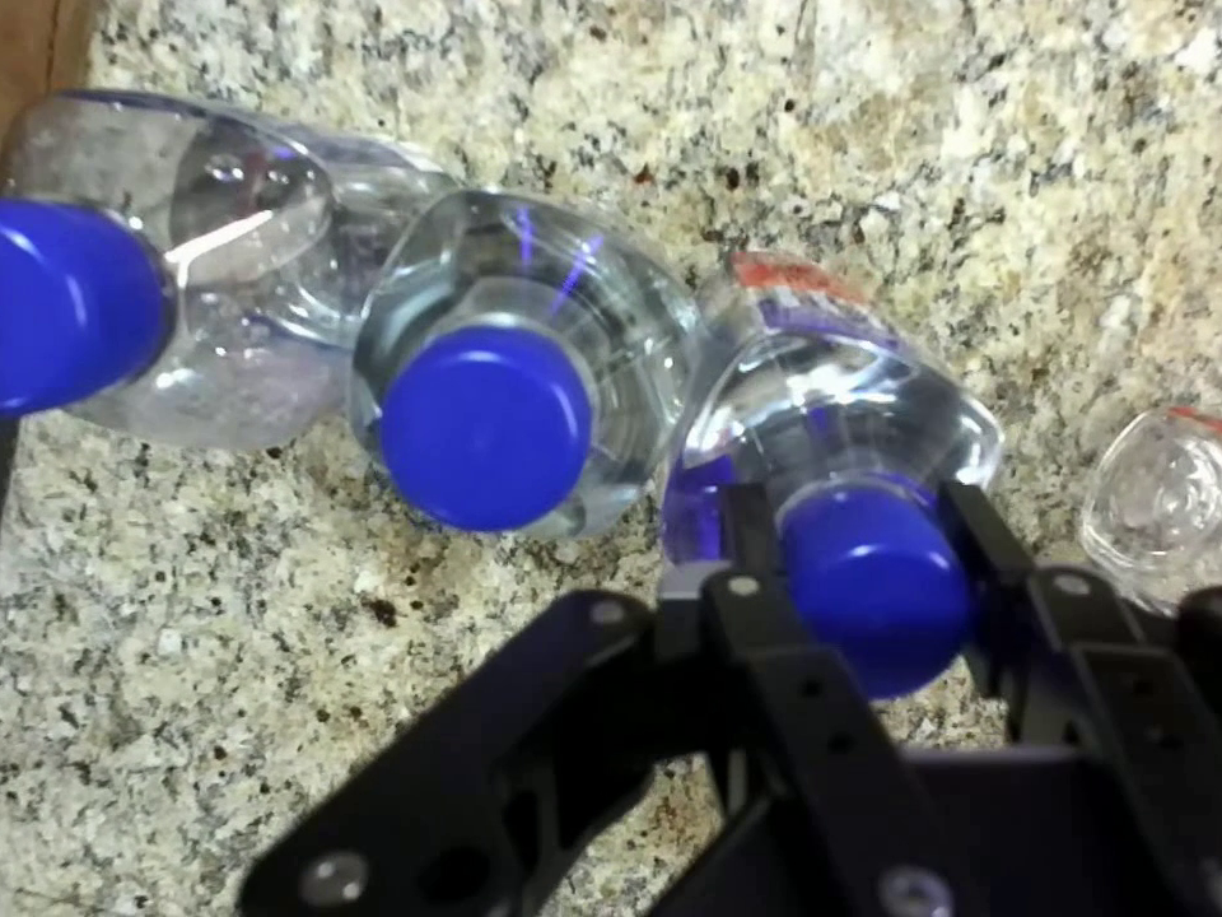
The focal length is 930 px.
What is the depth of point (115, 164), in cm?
15.4
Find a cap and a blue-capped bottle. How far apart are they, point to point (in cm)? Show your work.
Cap: at (875, 592), depth ≈ 14.0 cm
Blue-capped bottle: at (845, 394), depth ≈ 17.1 cm
Difference across the image ≈ 3.2 cm
Depth difference = 17.1 − 14.0 = 3.1 cm
Straight-line distance = √(difference across the image² + depth difference²) = √(3.2² + 3.1²) = 4.5 cm
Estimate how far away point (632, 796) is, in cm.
12.2
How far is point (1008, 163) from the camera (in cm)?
30.0
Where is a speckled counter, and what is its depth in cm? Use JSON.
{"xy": [238, 662], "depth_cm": 33.6}
